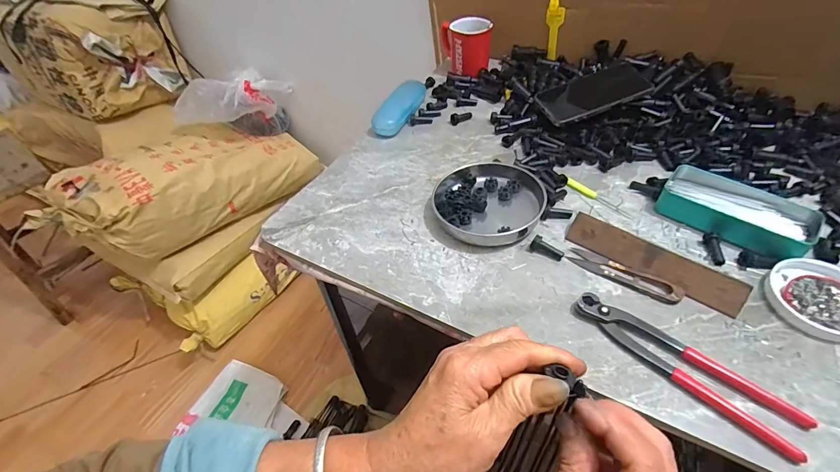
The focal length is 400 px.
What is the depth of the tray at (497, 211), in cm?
51.8
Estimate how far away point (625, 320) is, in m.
0.36
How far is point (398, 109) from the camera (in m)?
0.67
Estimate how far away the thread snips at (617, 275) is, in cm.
43.6
